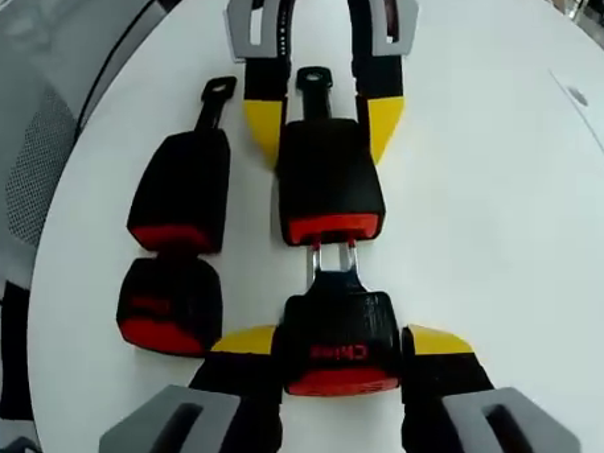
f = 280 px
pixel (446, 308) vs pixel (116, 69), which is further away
Pixel (116, 69), it's more distant.

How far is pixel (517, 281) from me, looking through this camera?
Its depth is about 140 millimetres.

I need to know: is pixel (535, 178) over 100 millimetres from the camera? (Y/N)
Y

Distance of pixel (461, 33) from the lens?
About 251 millimetres from the camera.

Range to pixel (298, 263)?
I'd estimate 152 millimetres.

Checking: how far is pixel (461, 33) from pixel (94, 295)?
Looks like 461 millimetres.

